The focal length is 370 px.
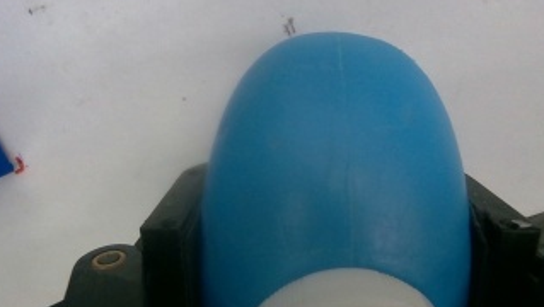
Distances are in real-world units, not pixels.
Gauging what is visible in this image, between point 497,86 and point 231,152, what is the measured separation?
7.72 inches

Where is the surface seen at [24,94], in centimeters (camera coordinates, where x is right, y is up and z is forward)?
(-14.6, 3.5, 22.4)

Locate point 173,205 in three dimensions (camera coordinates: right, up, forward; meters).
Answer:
(-0.021, -0.011, 0.081)

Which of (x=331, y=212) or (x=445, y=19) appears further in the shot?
(x=445, y=19)

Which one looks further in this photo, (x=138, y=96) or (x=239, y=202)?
(x=138, y=96)

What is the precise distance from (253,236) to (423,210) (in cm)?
3.4

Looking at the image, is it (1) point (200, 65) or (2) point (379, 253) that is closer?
(2) point (379, 253)

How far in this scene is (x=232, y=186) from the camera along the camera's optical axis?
7.7 cm

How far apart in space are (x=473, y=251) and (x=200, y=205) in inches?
2.38

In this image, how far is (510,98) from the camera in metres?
0.214

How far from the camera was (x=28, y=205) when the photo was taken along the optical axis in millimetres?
243

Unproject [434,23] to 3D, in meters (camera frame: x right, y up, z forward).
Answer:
(0.090, 0.073, 0.204)

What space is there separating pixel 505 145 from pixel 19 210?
0.311 m

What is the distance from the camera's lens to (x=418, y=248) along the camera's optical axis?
7.0 cm

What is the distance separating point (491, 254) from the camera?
72 mm

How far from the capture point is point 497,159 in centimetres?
22.4

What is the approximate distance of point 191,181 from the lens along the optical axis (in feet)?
0.309

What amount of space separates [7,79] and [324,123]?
224 mm

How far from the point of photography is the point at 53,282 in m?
0.258

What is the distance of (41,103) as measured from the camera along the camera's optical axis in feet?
0.736

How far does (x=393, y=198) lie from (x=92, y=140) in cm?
20.8
